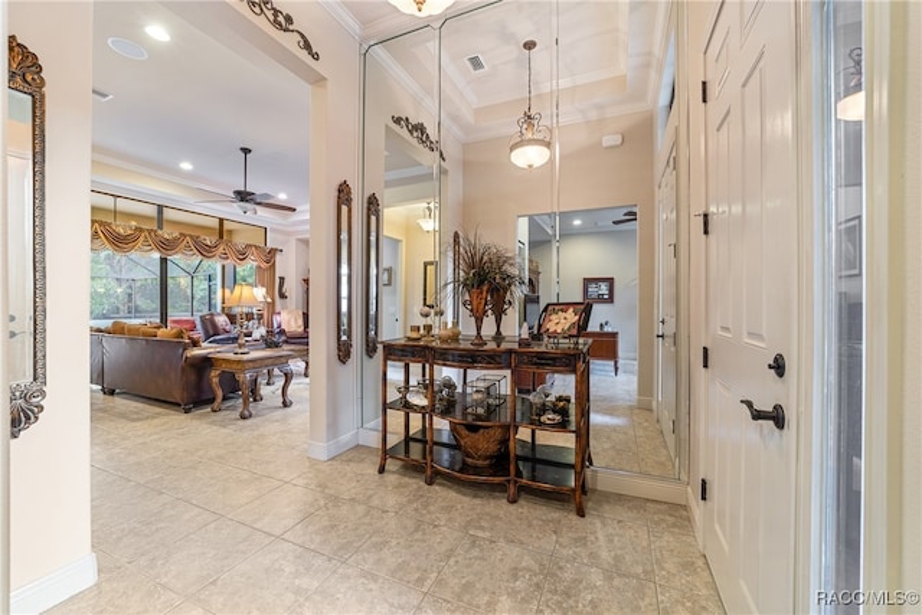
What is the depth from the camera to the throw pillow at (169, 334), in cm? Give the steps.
Opposite edges: (156, 333), (186, 334)
Actual size parallel to the image plane ≈ 36.1 cm
Size in pixels = √((186 - 156)² + (334 - 333)²) = 30 px
Focal length ≈ 360 px
Distance from the camera = focal length × actual size / size in pixels = 360 × 36.1 / 30 = 433.2 cm
